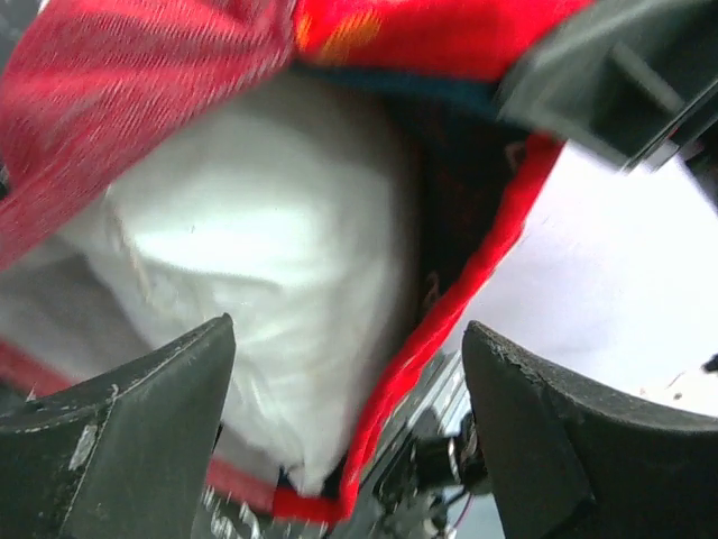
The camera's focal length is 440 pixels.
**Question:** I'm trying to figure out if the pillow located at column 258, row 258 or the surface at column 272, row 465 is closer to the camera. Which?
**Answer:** the pillow located at column 258, row 258

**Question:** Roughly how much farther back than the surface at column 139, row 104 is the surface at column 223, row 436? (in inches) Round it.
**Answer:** around 9 in

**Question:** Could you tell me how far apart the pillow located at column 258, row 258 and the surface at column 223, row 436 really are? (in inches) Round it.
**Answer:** around 8 in

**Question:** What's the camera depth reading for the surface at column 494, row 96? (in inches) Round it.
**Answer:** around 4 in

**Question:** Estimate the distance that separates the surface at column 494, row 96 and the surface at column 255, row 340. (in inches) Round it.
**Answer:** around 6 in

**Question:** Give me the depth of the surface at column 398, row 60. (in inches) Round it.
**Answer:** around 4 in

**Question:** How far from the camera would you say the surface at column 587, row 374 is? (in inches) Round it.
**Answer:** around 28 in

